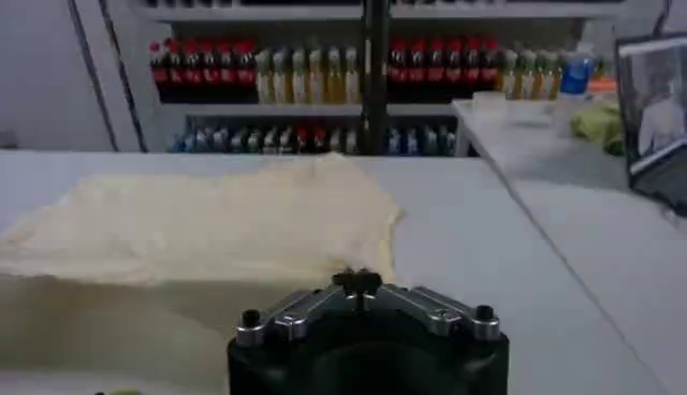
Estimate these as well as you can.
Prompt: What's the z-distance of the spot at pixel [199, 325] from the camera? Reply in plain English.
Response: It's about 13.9 in away.

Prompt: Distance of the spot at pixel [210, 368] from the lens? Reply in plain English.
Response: Its depth is about 12.2 in.

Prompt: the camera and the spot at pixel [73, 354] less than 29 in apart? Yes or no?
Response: Yes

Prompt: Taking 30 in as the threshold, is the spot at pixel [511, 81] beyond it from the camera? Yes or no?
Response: Yes

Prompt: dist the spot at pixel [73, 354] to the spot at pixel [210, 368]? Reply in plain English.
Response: Best guess: 5.2 in.

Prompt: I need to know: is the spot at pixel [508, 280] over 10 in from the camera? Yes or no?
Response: Yes

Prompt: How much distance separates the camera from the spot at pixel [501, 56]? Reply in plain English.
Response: About 54.3 in.

